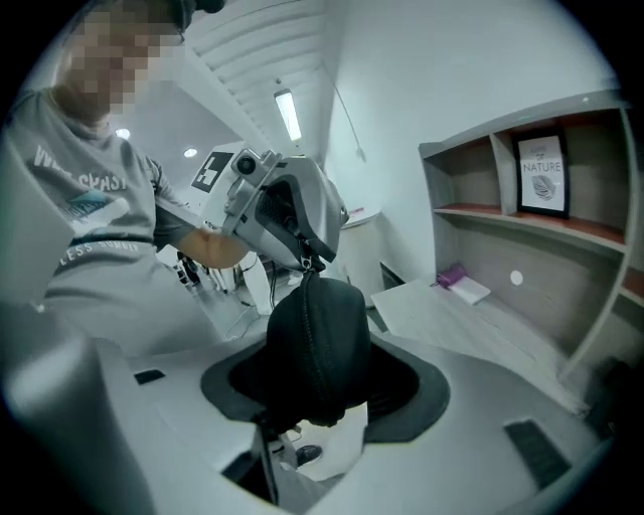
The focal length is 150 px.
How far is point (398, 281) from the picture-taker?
1.38m

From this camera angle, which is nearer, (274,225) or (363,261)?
(274,225)

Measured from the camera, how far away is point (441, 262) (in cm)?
59.2

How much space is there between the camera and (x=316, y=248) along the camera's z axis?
3.43 inches

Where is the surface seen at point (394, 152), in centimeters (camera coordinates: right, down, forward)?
(47.4, -67.9, 81.1)

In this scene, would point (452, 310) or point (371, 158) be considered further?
point (371, 158)

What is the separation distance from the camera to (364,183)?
1.54m

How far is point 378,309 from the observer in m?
0.61

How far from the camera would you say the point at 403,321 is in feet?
1.65

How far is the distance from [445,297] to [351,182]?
75.52 inches

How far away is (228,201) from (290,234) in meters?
0.10

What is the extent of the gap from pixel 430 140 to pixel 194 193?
86.4cm

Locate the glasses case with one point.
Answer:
(313, 323)

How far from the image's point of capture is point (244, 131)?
1674 millimetres

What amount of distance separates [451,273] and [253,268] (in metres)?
1.53

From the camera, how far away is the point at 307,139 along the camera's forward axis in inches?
114.37

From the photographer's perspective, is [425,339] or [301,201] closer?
[301,201]

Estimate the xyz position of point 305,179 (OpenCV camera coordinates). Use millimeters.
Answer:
(-12, -57, 104)
